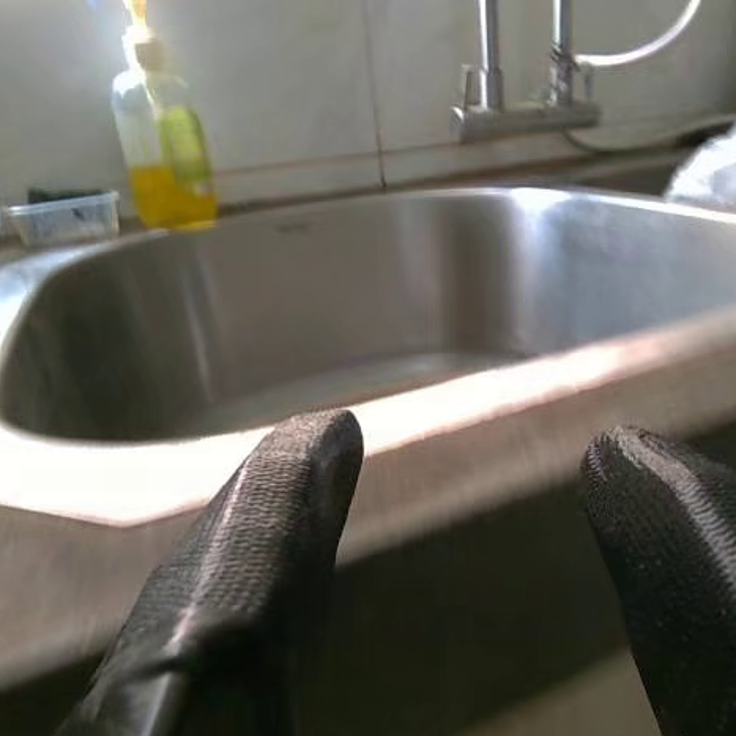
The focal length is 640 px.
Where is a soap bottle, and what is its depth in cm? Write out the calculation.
Pixel: (159, 126)
Edge pixels: (119, 131), (194, 113)
Size in the image = √((194 - 119)² + (131 - 113)²) = 77 px
Real size ≈ 6.6 cm
Distance from the camera = focal length · real size / size in the image = 640 · 6.6 / 77 = 54.9 cm
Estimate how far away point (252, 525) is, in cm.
6.6
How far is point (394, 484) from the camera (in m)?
0.16
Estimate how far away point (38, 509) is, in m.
0.16
